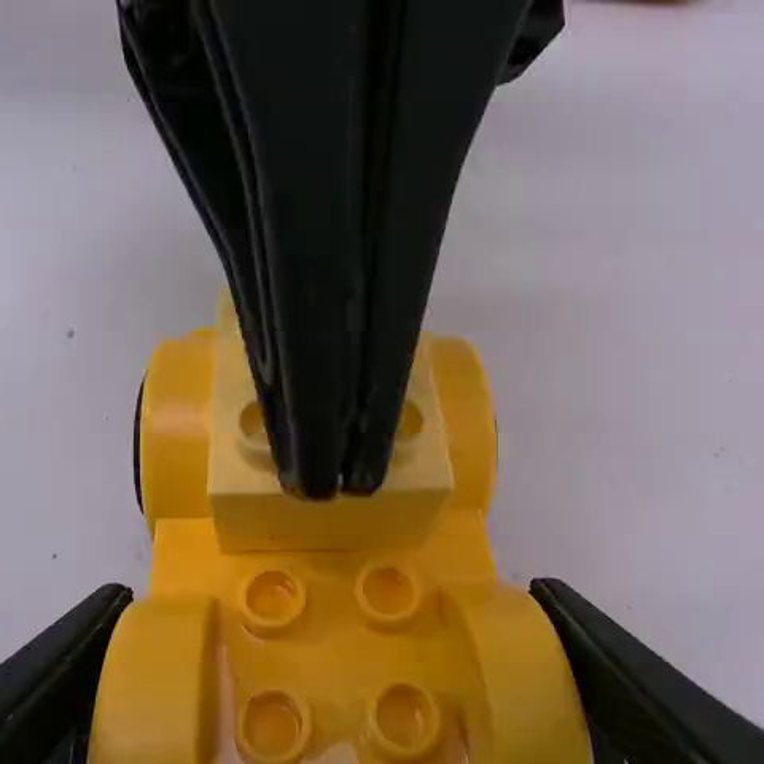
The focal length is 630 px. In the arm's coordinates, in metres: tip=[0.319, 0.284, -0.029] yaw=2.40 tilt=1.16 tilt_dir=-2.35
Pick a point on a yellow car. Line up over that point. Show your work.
Yellow car: at (331, 599)
Spot straight below the gripper: (337, 618)
Error right in the picture ~ -0.002 m
Error up in the picture ~ -0.001 m
Picture right, in the arm's axes = (cos(yaw), sin(yaw)) = (cos(2.40), sin(2.40)) = (-0.737, 0.675)
Picture up, in the arm's axes = (-sin(yaw), cos(yaw)) = (-0.675, -0.737)
Move = error right * picture right + error up * picture up = -0.002 * (-0.737, 0.675) + (-0.001) * (-0.675, -0.737) = (0.002, -0.001) m
New position = tip + move = (0.319, 0.284) + (0.002, -0.001) = (0.321, 0.283) m
Distance to move = sqrt(0.002**2 + (-0.001)**2) = 0.002 m
Lined up to begin with (within 0.02 m)? 0.002 < 0.02, so yes
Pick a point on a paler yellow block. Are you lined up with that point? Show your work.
Paler yellow block: at (331, 519)
Spot straight below the gripper: (337, 618)
Error right in the picture ~ -0.003 m
Error up in the picture ~ 0.007 m
Picture right, in the arm's axes = (cos(yaw), sin(yaw)) = (cos(2.40), sin(2.40)) = (-0.737, 0.675)
Picture up, in the arm's axes = (-sin(yaw), cos(yaw)) = (-0.675, -0.737)
Move = error right * picture right + error up * picture up = -0.003 * (-0.737, 0.675) + 0.007 * (-0.675, -0.737) = (-0.003, -0.007) m
New position = tip + move = (0.319, 0.284) + (-0.003, -0.007) = (0.316, 0.277) m
Distance to move = sqrt((-0.003)**2 + (-0.007)**2) = 0.008 m
Lined up (within 0.02 m)? 0.008 < 0.02, so yes
